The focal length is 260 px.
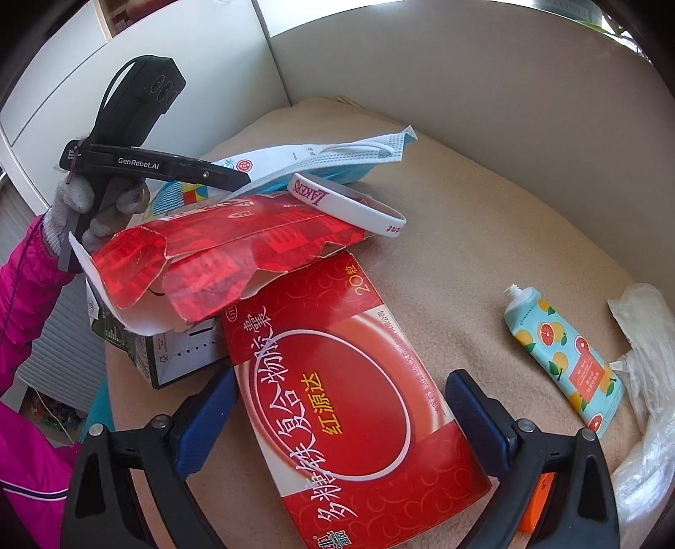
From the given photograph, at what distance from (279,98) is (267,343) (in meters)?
0.65

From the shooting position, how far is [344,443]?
0.275 ft

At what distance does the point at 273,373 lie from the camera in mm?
100

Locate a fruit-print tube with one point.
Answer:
[565,351]

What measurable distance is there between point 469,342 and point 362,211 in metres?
0.09

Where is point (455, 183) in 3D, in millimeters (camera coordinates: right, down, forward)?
(100, -96, 195)

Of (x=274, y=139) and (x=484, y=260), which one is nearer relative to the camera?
(x=484, y=260)

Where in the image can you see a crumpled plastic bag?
[646,380]

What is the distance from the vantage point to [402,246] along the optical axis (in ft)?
0.54

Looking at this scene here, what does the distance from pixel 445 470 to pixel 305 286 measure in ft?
0.34

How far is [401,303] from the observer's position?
0.14 meters

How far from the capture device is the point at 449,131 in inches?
9.59

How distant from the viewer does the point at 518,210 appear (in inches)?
6.56

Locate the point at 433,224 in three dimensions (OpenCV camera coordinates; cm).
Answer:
(6.7, -5.0, 17.2)

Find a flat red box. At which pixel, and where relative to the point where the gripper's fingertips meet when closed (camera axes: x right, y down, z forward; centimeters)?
(350,401), offset (0.3, 0.5, -3.6)

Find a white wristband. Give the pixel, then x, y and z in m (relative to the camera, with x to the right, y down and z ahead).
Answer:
(346, 203), at (0.003, -0.044, 0.123)

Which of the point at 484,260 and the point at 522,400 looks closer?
the point at 522,400

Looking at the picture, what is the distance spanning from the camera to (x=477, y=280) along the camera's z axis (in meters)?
0.14

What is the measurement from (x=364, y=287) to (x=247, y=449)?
0.10m

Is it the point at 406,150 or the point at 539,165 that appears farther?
the point at 406,150

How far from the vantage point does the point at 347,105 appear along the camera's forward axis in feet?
1.17
